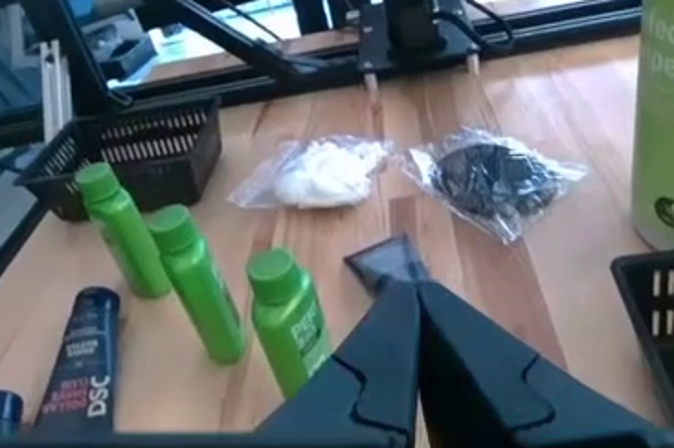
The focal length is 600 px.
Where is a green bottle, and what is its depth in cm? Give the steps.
Position in the image: (190, 263)
Edges: (178, 295), (219, 275)
Size in pixels = sqrt((219 - 178)^2 + (295 - 275)^2) = 46 px
True size: about 2.4 cm
Distance = focal length * true size / size in pixels = 600 * 2.4 / 46 = 31.3 cm
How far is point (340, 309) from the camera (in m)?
0.368
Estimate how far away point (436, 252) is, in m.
0.395
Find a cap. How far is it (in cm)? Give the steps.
Position in the image: (274, 272)
Edges: (250, 283), (298, 267)
Size in pixels = sqrt((298 - 250)^2 + (283 - 267)^2) = 51 px
True size: about 2.2 cm
Distance = focal length * true size / size in pixels = 600 * 2.2 / 51 = 25.9 cm
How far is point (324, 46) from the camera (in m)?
0.739
